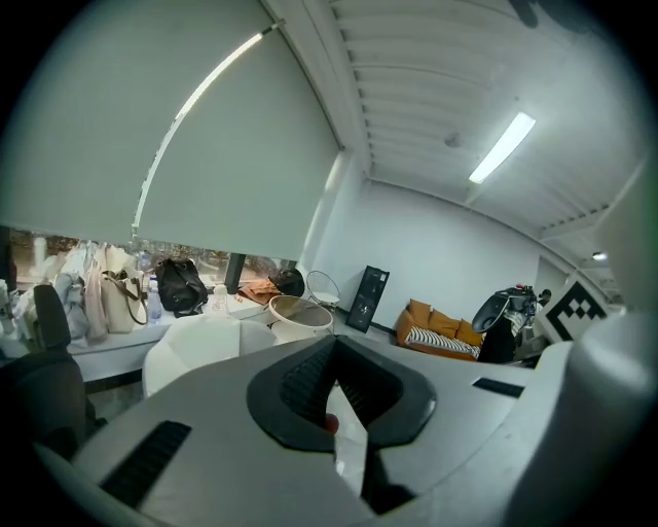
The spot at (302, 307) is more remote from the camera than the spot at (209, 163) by 3.3 feet.
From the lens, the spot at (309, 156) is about 4.8 feet away.
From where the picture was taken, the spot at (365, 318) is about 7.9 feet away.
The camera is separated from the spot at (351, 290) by 9.4 feet.
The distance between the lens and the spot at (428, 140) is 5.0 feet.
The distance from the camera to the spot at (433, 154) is 5.6 feet.
